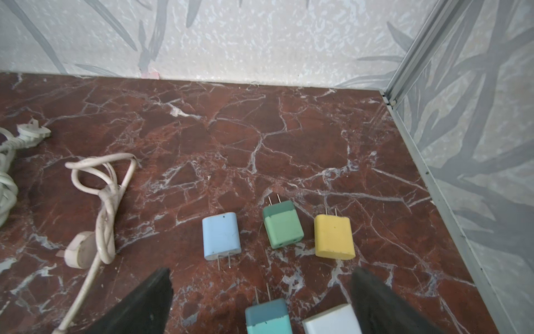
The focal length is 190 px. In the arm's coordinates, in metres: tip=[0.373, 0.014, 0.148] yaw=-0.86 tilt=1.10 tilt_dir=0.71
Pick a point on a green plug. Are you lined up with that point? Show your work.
Green plug: pixel (282, 225)
Going straight down, the gripper lands at: (260, 299)
Offset right in the picture ≈ 0.027 m
Offset up in the picture ≈ 0.069 m
Picture right, in the arm's axes = (cos(yaw), sin(yaw)) = (cos(-0.86), sin(-0.86)) = (0.652, -0.758)
Picture up, in the arm's axes = (-sin(yaw), cos(yaw)) = (0.758, 0.652)
Move = offset right × picture right + offset up × picture up = 0.027 × (0.652, -0.758) + 0.069 × (0.758, 0.652) = (0.070, 0.025) m
New position = tip + move = (0.373, 0.014) + (0.070, 0.025) = (0.443, 0.039) m
Length of the move = √(0.070² + 0.025²) = 0.074 m
Lined up (within 0.02 m)? 0.074 ≥ 0.02, so no
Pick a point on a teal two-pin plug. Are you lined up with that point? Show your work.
Teal two-pin plug: pixel (267, 316)
Going straight down, the gripper lands at: (260, 299)
Offset right in the picture ≈ 0.007 m
Offset up in the picture ≈ -0.015 m
Picture right, in the arm's axes = (cos(yaw), sin(yaw)) = (cos(-0.86), sin(-0.86)) = (0.652, -0.758)
Picture up, in the arm's axes = (-sin(yaw), cos(yaw)) = (0.758, 0.652)
Move = offset right × picture right + offset up × picture up = 0.007 × (0.652, -0.758) + (-0.015) × (0.758, 0.652) = (-0.007, -0.015) m
New position = tip + move = (0.373, 0.014) + (-0.007, -0.015) = (0.366, -0.001) m
Length of the move = √((-0.007)² + (-0.015)²) = 0.017 m
Lined up (within 0.02 m)? 0.017 < 0.02, so yes
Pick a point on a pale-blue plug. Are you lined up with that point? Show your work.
Pale-blue plug: pixel (221, 235)
Going straight down, the gripper lands at: (260, 299)
Offset right in the picture ≈ -0.047 m
Offset up in the picture ≈ 0.056 m
Picture right, in the arm's axes = (cos(yaw), sin(yaw)) = (cos(-0.86), sin(-0.86)) = (0.652, -0.758)
Picture up, in the arm's axes = (-sin(yaw), cos(yaw)) = (0.758, 0.652)
Move = offset right × picture right + offset up × picture up = -0.047 × (0.652, -0.758) + 0.056 × (0.758, 0.652) = (0.012, 0.072) m
New position = tip + move = (0.373, 0.014) + (0.012, 0.072) = (0.385, 0.086) m
Length of the move = √(0.012² + 0.072²) = 0.073 m
Lined up (within 0.02 m)? 0.073 ≥ 0.02, so no
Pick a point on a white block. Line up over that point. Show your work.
White block: pixel (332, 321)
Going straight down, the gripper lands at: (260, 299)
Offset right in the picture ≈ 0.069 m
Offset up in the picture ≈ -0.017 m
Picture right, in the arm's axes = (cos(yaw), sin(yaw)) = (cos(-0.86), sin(-0.86)) = (0.652, -0.758)
Picture up, in the arm's axes = (-sin(yaw), cos(yaw)) = (0.758, 0.652)
Move = offset right × picture right + offset up × picture up = 0.069 × (0.652, -0.758) + (-0.017) × (0.758, 0.652) = (0.032, -0.063) m
New position = tip + move = (0.373, 0.014) + (0.032, -0.063) = (0.405, -0.049) m
Length of the move = √(0.032² + (-0.063)²) = 0.071 m
Already lined up (within 0.02 m)? 0.071 ≥ 0.02, so no
